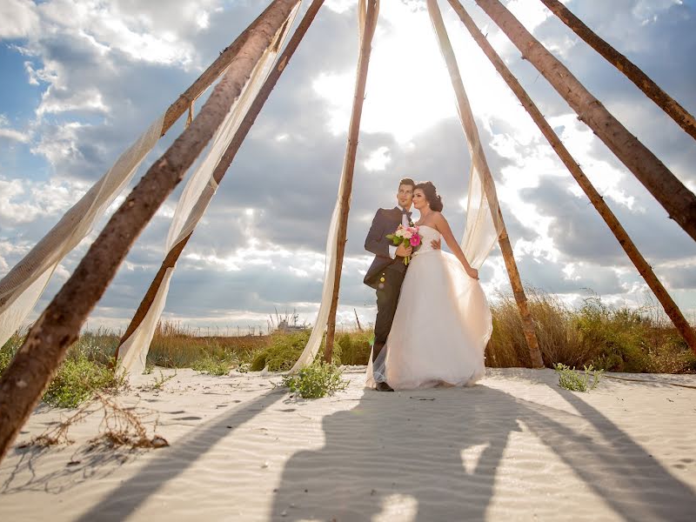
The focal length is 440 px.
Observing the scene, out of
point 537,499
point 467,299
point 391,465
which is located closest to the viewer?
point 537,499

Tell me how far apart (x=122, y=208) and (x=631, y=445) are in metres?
3.23

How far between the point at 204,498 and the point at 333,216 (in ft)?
15.4

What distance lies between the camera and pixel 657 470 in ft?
7.64

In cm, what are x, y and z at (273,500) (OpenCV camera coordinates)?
(-34, 110, 202)

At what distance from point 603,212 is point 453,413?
10.2ft

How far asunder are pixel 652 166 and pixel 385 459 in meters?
2.09

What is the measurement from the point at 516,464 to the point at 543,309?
18.5 feet

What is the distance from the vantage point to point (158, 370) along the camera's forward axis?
8111 millimetres

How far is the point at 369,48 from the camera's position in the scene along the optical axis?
622cm

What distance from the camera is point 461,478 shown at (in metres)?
2.25

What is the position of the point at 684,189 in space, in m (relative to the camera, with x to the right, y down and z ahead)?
(1.51, -0.32, 1.91)

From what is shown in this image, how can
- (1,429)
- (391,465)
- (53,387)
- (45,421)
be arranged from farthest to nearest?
1. (53,387)
2. (45,421)
3. (391,465)
4. (1,429)

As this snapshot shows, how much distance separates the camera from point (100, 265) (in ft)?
5.75

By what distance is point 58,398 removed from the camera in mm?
4084

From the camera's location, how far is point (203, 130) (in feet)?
7.63

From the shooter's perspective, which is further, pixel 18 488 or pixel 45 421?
pixel 45 421

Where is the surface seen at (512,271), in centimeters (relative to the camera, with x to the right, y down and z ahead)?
(238, 16, 621)

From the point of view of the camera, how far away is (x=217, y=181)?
4.81 metres

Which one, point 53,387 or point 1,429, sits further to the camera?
point 53,387

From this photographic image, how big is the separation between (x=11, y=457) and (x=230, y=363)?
613 centimetres

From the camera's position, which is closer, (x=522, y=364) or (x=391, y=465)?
(x=391, y=465)

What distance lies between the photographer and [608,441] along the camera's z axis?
282 centimetres
